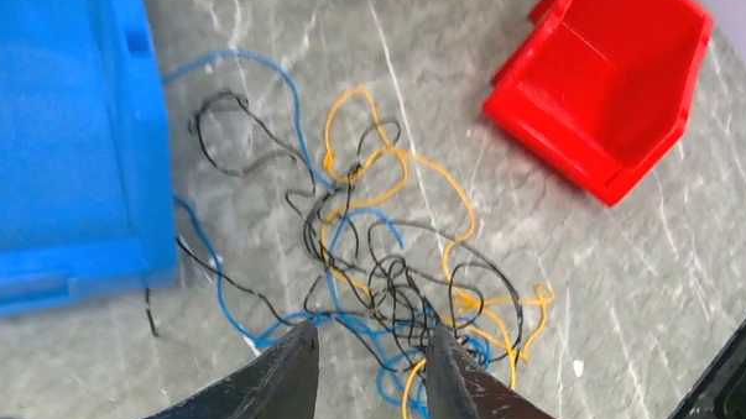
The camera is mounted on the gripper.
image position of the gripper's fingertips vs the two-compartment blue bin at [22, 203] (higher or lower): lower
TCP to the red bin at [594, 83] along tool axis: 13.2 inches
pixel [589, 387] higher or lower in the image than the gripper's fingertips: lower
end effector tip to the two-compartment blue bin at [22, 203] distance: 8.3 inches
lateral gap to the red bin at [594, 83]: 6.9 inches right
